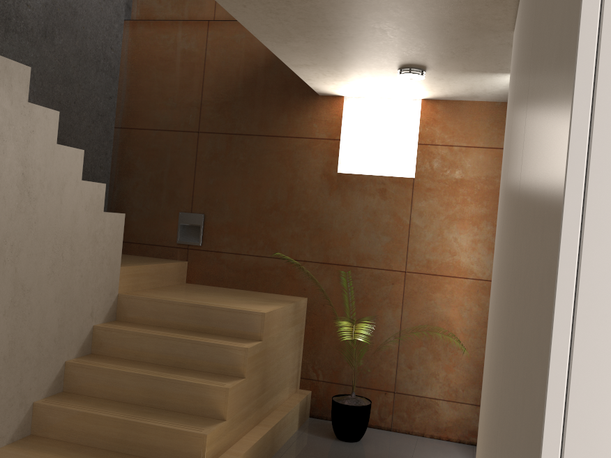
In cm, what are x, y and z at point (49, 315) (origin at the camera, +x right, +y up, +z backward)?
(-145, -49, -353)

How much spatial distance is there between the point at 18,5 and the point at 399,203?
298 centimetres

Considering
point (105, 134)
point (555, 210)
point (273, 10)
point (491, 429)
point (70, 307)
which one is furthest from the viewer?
point (105, 134)

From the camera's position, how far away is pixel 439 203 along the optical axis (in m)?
4.60

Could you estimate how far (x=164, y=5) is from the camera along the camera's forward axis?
536 cm

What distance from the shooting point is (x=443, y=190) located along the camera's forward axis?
4.60 metres

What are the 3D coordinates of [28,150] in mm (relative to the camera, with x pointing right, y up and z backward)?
(-1444, 407, -3250)

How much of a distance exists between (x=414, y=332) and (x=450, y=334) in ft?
1.20

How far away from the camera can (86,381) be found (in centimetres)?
367

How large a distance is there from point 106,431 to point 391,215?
249 centimetres

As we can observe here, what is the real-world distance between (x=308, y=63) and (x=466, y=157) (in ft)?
4.70

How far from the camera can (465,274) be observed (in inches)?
179

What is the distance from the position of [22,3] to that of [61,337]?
2281 millimetres

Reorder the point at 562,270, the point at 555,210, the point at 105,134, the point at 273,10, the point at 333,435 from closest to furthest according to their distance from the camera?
the point at 562,270
the point at 555,210
the point at 273,10
the point at 333,435
the point at 105,134

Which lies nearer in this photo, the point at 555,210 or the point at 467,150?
the point at 555,210

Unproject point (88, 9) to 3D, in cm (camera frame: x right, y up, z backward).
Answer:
(-170, 172, -487)

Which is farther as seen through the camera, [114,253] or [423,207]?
[423,207]

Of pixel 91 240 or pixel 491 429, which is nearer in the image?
pixel 491 429

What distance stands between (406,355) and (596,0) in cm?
421

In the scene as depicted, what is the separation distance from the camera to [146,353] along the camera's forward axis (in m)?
3.85

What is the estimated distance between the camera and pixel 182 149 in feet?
17.0

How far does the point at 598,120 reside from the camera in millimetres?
644

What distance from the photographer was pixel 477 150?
4536 millimetres
